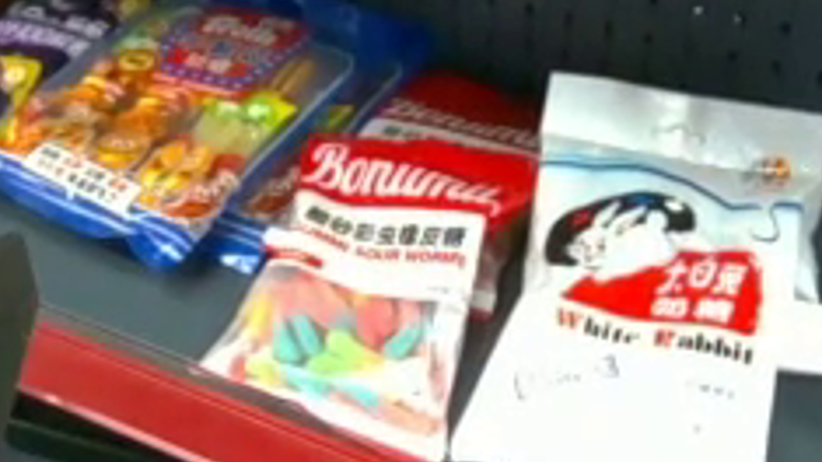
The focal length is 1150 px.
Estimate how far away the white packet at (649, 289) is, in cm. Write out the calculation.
Actual size: about 12.6 cm
Edges: (524, 260), (793, 324)
Size in pixels = sqrt((793 - 524)^2 + (324 - 260)^2) = 277 px
Depth = focal length * actual size / size in pixels = 1150 * 12.6 / 277 = 52.3 cm
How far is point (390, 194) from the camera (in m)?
0.58
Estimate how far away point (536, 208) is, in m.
0.57
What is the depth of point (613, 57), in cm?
68.9
